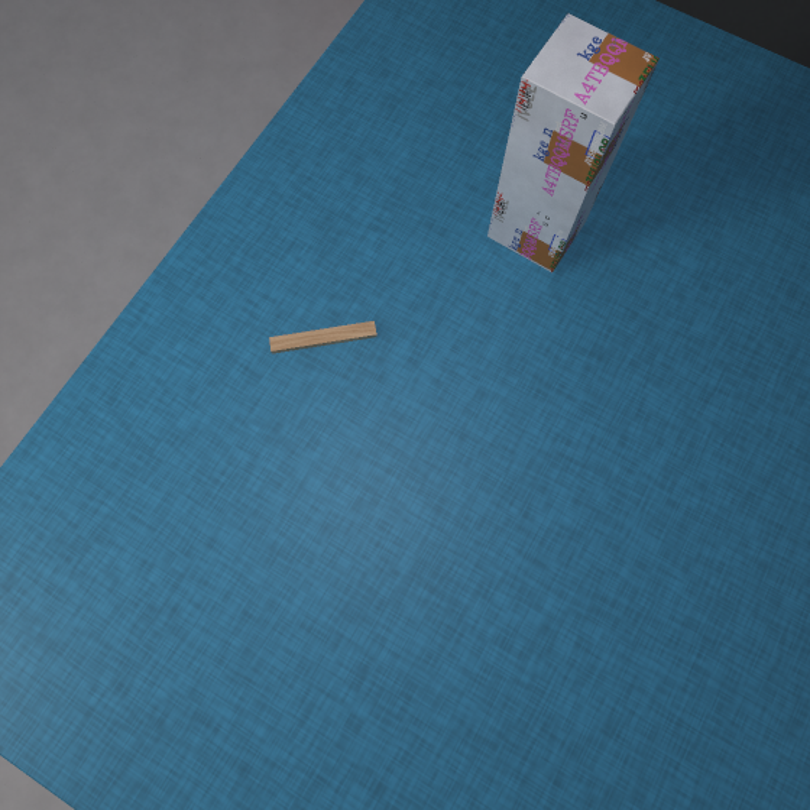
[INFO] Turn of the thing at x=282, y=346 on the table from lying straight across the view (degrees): 10
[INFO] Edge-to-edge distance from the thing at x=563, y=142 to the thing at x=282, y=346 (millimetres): 146
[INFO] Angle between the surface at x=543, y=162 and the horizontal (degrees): 90
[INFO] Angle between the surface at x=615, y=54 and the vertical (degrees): 90
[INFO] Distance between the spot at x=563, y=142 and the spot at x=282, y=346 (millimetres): 304
